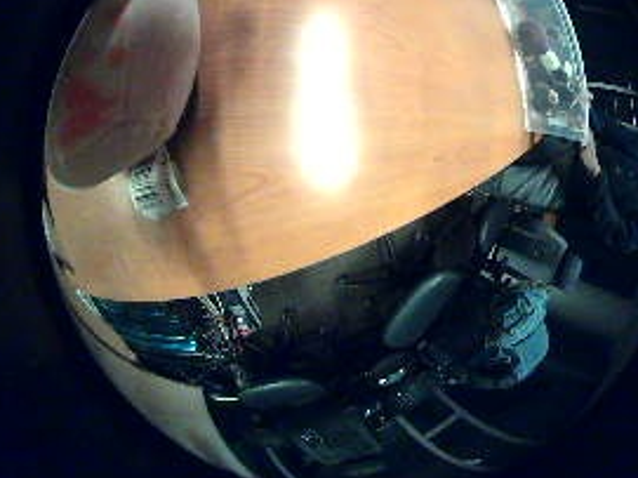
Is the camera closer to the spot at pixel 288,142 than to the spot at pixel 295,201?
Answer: yep
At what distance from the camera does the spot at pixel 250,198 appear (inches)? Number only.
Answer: 4.7
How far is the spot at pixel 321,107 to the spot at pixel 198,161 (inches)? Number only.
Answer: 3.5
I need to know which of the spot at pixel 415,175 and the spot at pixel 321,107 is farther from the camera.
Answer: spot at pixel 415,175
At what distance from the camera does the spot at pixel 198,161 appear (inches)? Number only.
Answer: 3.8
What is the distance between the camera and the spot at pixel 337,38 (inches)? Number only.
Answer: 2.8
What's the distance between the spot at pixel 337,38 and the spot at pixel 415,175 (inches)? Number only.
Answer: 5.6
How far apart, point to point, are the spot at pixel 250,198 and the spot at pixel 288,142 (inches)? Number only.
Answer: 1.8
